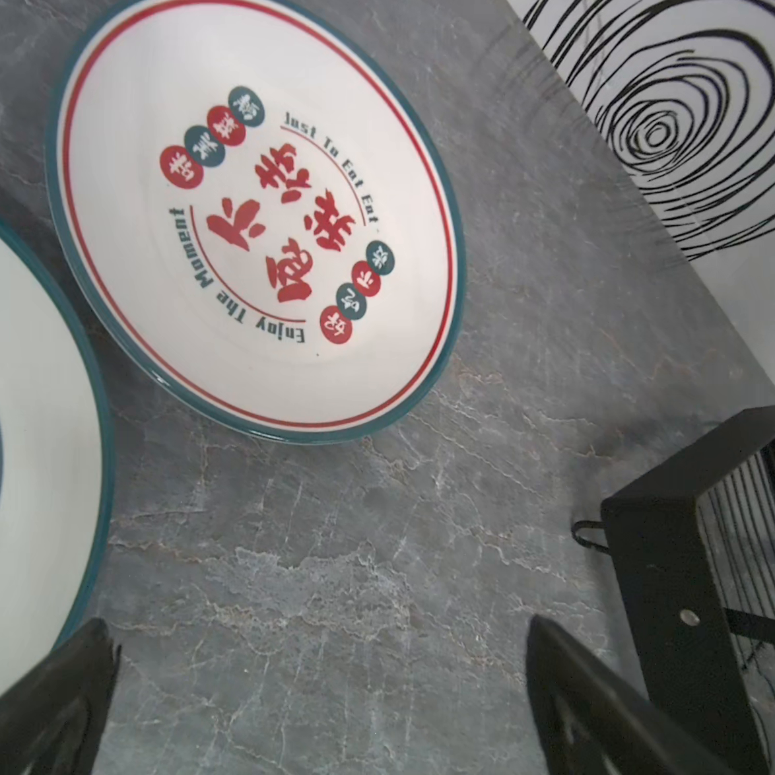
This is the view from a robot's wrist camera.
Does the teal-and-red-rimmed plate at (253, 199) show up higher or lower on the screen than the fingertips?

higher

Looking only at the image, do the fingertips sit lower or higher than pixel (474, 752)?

higher

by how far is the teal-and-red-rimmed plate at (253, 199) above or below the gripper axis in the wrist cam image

66 mm up

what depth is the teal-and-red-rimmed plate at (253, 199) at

210 mm

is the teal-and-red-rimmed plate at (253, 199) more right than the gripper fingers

nope

